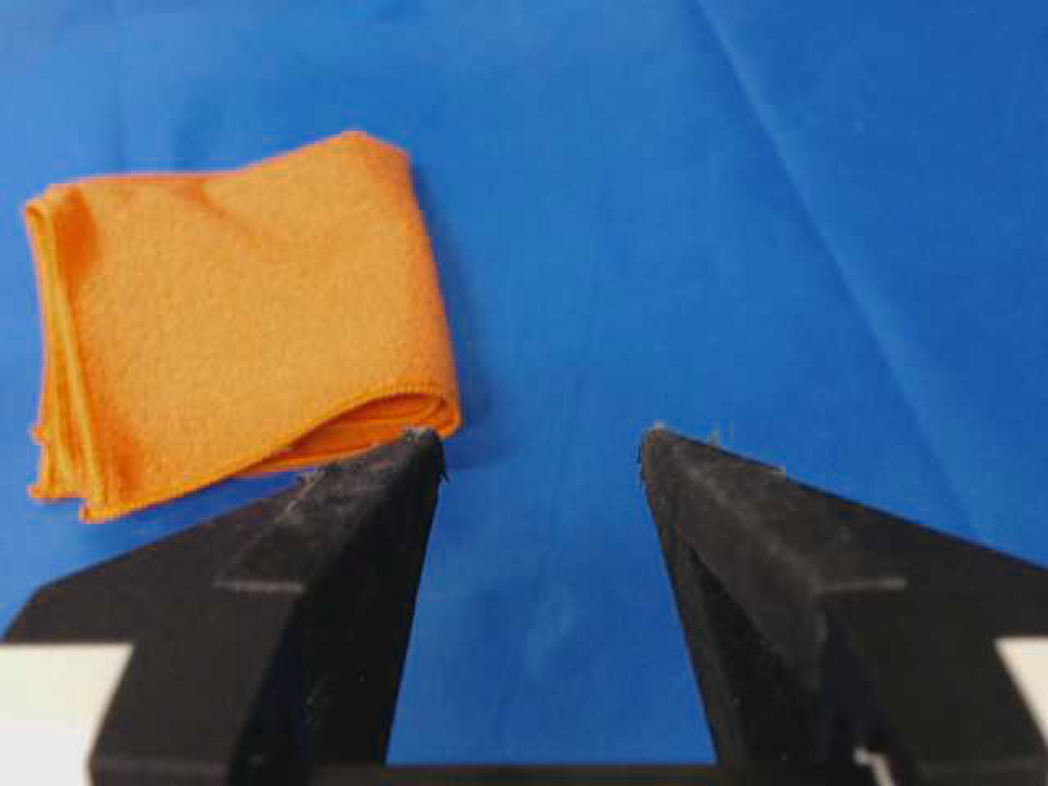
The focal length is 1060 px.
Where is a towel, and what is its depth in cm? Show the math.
Position in the image: (230, 311)
Edges: (43, 359), (440, 289)
Apparent size = sqrt((440 - 43)^2 + (359 - 289)^2) = 403 px
True size ≈ 14.4 cm
Depth = focal length * true size / apparent size = 1060 * 14.4 / 403 = 37.9 cm
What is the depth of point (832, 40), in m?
0.507
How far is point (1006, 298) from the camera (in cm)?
41.0
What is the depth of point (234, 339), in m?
0.388
